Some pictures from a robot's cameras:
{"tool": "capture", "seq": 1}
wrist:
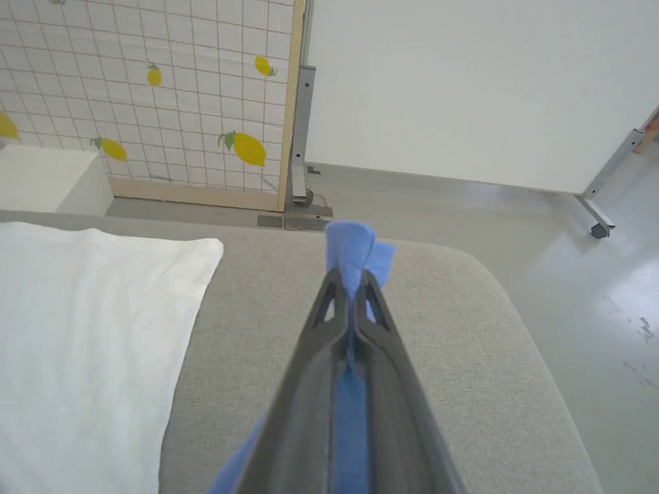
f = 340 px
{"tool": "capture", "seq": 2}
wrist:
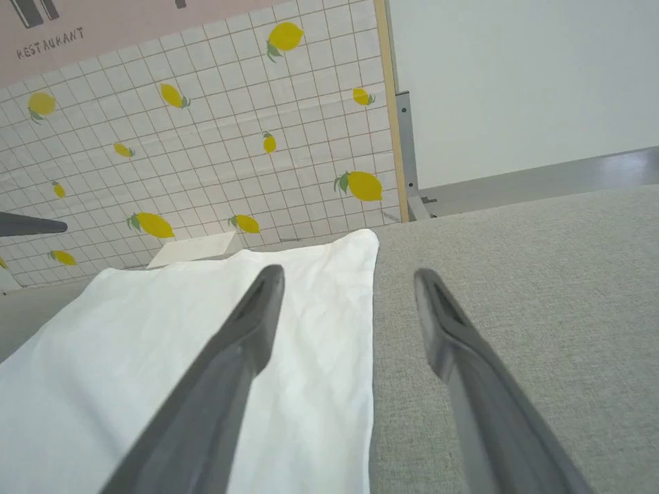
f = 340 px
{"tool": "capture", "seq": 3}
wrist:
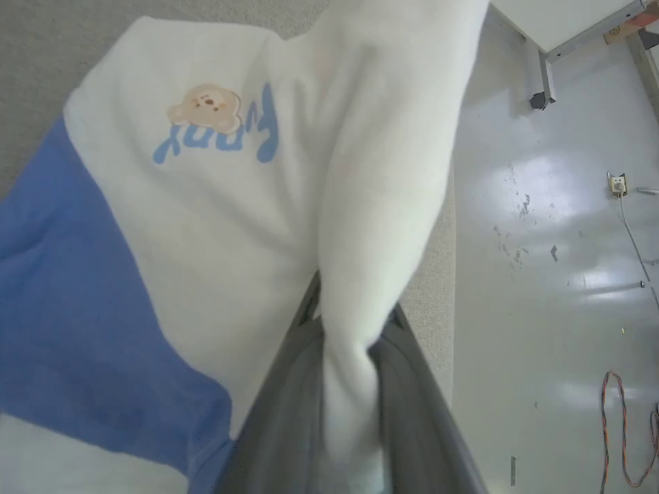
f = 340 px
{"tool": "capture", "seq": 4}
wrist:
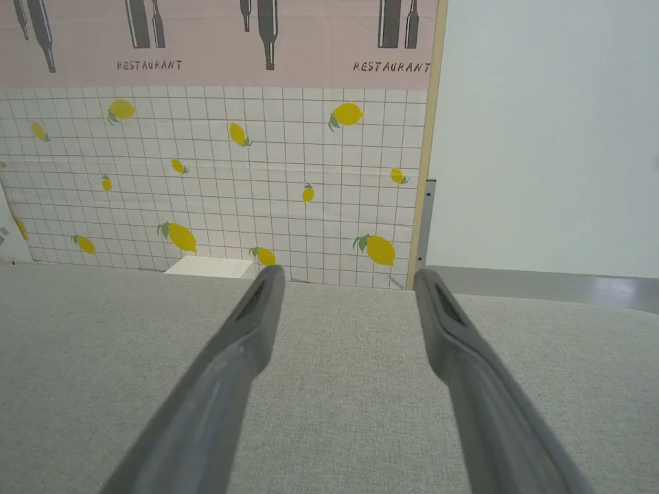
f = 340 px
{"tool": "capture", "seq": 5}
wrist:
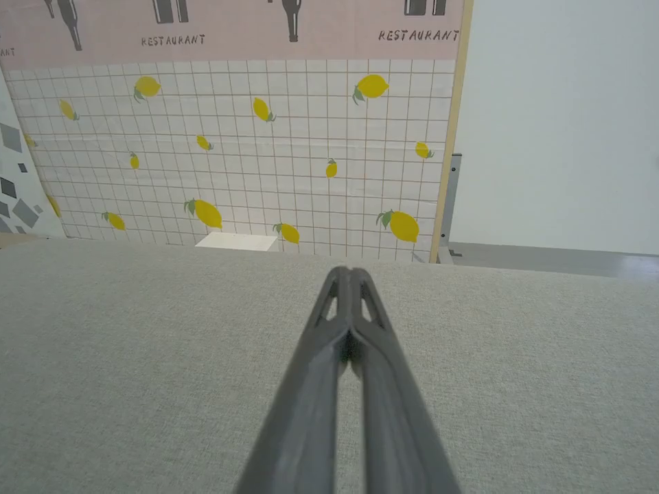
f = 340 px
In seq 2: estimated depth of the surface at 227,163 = 825 millimeters
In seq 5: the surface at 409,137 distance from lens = 813 millimeters
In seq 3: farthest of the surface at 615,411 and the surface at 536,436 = the surface at 615,411
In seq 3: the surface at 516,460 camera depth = 899 millimeters
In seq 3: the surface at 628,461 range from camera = 1238 millimeters
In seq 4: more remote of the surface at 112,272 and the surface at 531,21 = the surface at 531,21
